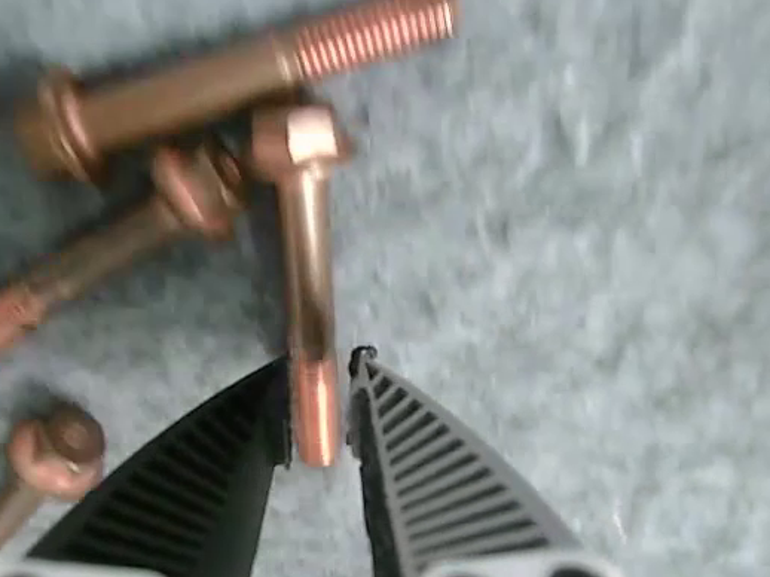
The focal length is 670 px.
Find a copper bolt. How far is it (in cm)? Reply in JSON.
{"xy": [70, 127], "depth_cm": 11.2}
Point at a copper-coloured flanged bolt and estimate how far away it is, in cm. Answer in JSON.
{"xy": [57, 454], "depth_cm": 13.5}
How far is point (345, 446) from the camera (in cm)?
14.7
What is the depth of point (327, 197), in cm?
11.9
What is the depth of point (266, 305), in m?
0.134
